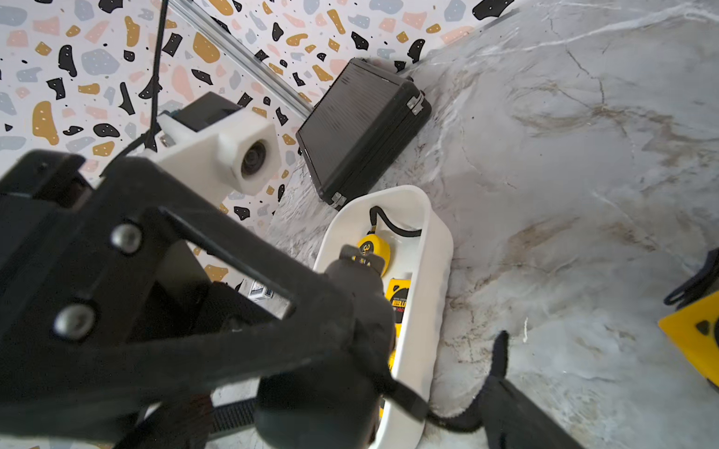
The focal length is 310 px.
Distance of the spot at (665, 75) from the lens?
around 0.260 m
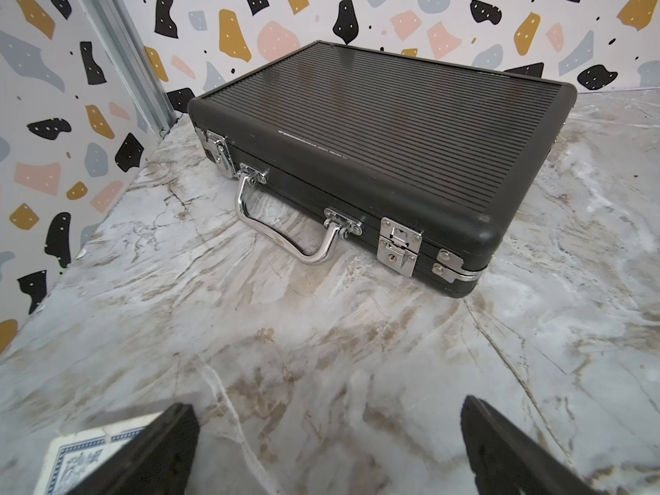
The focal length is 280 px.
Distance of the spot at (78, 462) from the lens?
around 0.145 m
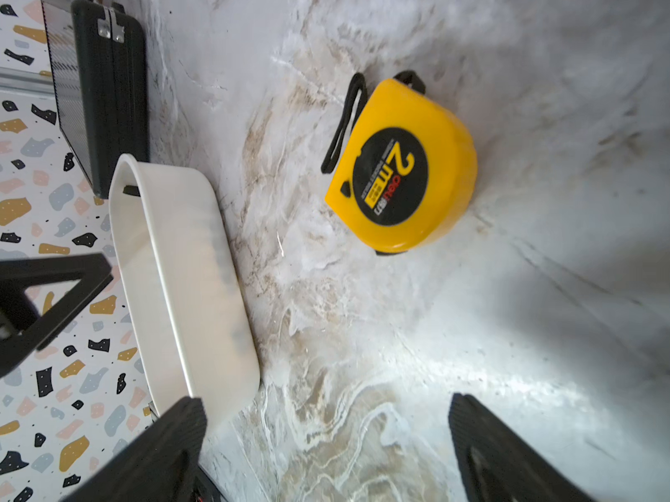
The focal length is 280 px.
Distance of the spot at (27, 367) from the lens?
around 0.561 m
